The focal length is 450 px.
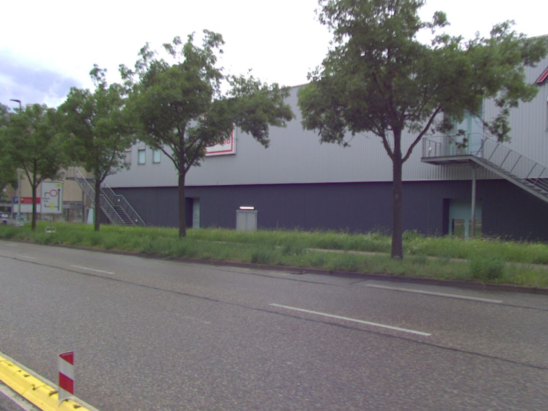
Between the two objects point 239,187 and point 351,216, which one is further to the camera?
point 239,187

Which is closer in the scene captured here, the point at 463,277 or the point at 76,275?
the point at 463,277

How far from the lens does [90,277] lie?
11.4 m

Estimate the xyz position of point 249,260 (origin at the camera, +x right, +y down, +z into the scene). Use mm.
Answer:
(-754, 1712, 14342)

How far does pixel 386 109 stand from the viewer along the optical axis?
12.1 meters

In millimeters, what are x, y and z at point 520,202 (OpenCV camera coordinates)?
(12721, -138, 22476)

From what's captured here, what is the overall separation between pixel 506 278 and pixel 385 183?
59.2 ft

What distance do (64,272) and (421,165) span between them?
1998 centimetres

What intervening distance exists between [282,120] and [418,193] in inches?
422

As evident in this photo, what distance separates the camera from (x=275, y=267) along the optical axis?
1344 cm

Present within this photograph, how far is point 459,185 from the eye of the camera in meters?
24.6

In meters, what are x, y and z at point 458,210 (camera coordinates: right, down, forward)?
(10.71, 0.30, 25.52)

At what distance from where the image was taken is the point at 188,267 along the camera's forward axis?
581 inches

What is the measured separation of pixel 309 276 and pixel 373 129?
6.06 m

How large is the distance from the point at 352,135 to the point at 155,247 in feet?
29.3

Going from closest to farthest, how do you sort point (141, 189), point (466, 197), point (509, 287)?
point (509, 287), point (466, 197), point (141, 189)

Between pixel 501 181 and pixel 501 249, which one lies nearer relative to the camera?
pixel 501 249

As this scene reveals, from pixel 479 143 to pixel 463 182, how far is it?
2443 millimetres

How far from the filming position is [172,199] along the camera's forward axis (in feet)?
141

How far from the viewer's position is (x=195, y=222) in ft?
138

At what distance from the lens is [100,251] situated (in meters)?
20.4

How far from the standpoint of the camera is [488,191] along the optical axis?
77.4 feet

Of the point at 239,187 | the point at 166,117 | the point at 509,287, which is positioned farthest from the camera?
the point at 239,187
